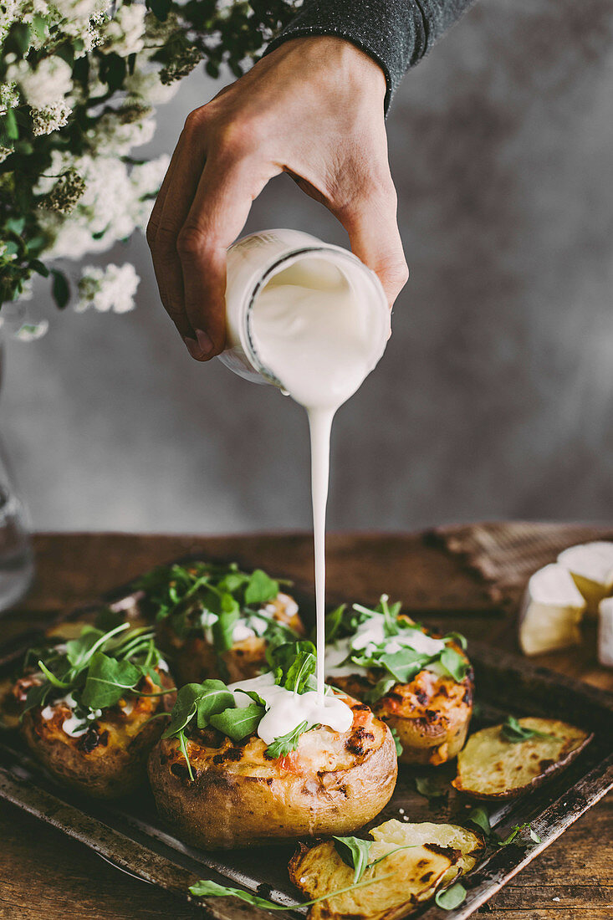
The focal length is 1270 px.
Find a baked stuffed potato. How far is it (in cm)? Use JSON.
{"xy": [268, 765], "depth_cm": 52.0}
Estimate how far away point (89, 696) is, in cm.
56.4
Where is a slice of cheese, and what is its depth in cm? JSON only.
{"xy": [550, 612], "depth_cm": 69.5}
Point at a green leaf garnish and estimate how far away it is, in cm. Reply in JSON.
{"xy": [265, 902], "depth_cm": 48.8}
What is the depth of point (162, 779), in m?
0.53
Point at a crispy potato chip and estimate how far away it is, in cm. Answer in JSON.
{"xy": [516, 759], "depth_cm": 57.1}
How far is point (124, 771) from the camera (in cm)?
55.6
